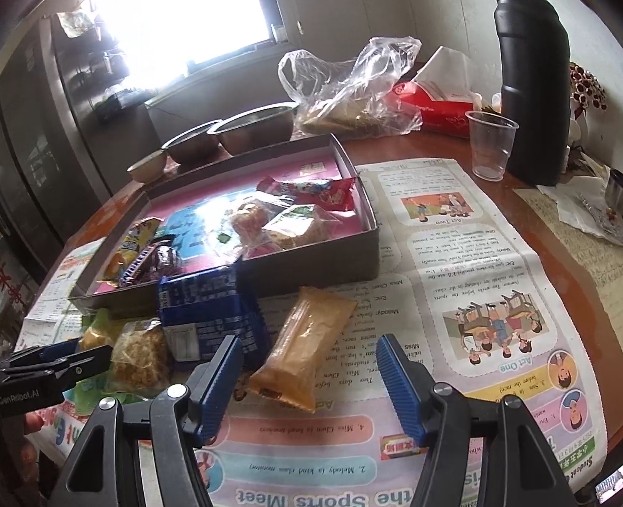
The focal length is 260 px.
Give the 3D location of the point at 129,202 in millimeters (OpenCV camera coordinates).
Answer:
(-417, -126, 472)

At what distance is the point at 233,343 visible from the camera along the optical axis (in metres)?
0.105

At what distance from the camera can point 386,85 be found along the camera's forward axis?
285mm

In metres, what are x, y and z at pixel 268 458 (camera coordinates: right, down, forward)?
(-0.022, 0.101, 0.096)

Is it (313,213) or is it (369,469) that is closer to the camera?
(369,469)

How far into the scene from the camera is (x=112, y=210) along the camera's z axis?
476 mm

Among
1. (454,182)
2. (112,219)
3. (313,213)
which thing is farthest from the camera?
(112,219)

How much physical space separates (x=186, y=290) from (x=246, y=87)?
1364 mm

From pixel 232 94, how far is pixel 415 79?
1.120m

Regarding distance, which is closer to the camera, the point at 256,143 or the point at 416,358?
the point at 416,358

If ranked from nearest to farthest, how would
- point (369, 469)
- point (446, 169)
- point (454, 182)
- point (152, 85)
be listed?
point (369, 469) → point (454, 182) → point (446, 169) → point (152, 85)

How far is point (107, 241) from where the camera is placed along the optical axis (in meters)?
0.250

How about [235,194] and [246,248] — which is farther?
[235,194]

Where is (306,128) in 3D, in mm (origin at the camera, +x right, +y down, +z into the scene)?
(-10, -224, 421)

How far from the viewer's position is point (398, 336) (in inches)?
5.34

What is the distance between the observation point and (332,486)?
8.1 cm

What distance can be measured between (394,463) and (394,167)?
29.9 centimetres

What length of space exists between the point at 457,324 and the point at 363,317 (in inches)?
2.33

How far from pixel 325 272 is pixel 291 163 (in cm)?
21.6

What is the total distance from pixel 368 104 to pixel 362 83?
0.050 m

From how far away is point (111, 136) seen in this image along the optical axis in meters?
0.801

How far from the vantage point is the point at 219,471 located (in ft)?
0.299

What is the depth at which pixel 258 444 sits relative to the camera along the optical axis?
0.337 feet
